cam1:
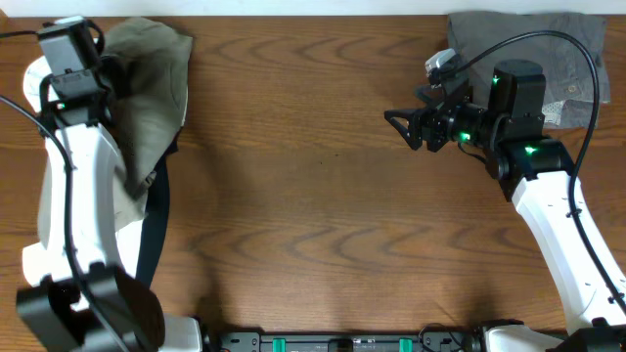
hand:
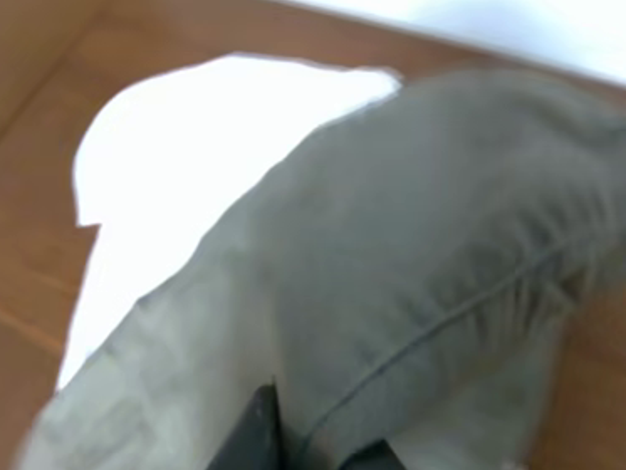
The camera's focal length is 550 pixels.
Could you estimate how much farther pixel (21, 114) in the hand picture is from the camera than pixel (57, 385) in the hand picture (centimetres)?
11.1
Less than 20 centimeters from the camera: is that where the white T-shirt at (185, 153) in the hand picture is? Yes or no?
No.
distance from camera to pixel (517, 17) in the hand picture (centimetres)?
39.5
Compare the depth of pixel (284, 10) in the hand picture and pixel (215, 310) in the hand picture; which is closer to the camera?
pixel (215, 310) in the hand picture
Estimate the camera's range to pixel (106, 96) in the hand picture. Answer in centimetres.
46.0
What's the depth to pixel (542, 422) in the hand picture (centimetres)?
31.7
